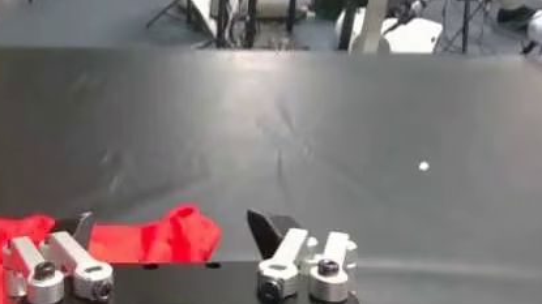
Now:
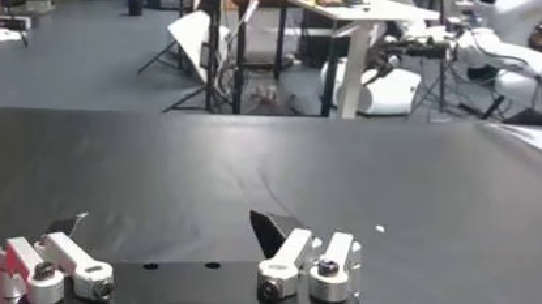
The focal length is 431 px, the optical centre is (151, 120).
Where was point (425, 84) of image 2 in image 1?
[446, 34]
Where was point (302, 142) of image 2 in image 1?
[325, 77]
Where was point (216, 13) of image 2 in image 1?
out of view
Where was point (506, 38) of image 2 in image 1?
out of view
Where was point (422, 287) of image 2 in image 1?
[480, 232]
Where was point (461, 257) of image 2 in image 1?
[525, 198]
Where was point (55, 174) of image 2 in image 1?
[46, 111]
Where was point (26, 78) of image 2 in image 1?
[31, 35]
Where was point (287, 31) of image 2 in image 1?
out of view
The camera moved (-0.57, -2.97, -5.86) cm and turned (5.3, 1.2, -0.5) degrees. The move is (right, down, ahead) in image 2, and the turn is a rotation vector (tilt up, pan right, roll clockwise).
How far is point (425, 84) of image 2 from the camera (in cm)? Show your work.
Match in image 1: (446, 34)
Lens distortion: small
Without the rotation = (446, 34) rotated by (-5.3, -1.2, 0.5) degrees = (430, 78)
Parallax in y = 78 - 84 = -6 px, too small to triangulate
Depth by eye: about 303.3 cm
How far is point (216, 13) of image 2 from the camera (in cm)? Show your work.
Match in image 1: out of view, so can't triangulate
Depth by eye: about 228.7 cm
